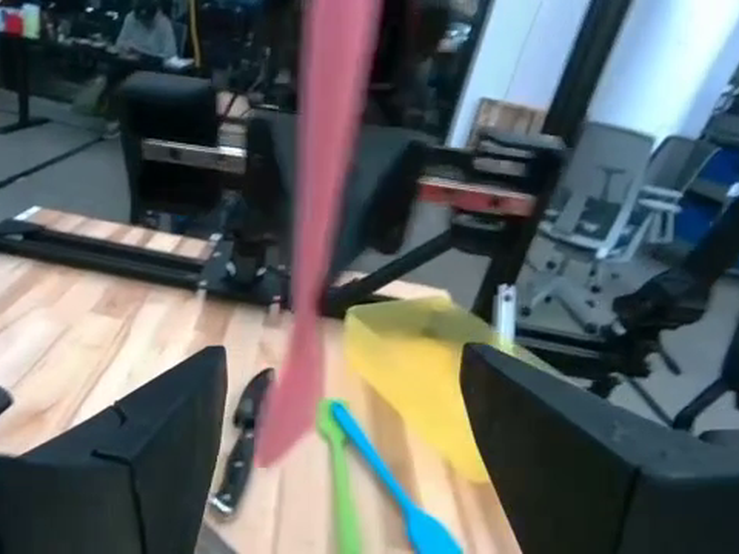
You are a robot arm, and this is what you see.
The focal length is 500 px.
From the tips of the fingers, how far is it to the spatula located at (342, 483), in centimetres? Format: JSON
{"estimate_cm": 39.4}
